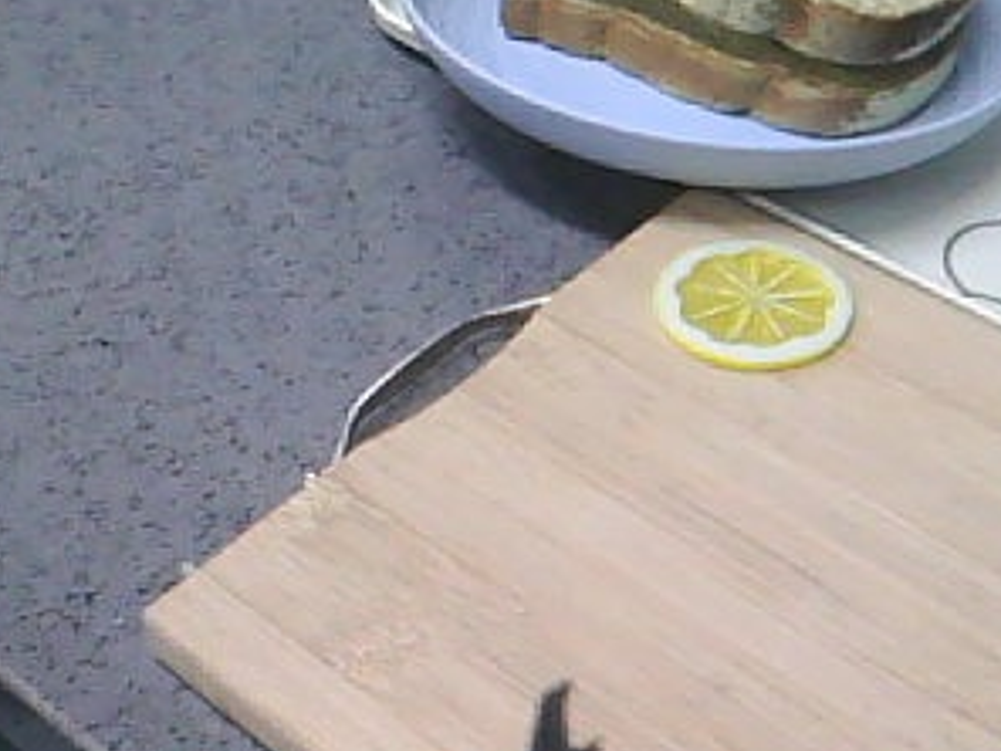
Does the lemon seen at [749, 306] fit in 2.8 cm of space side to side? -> No
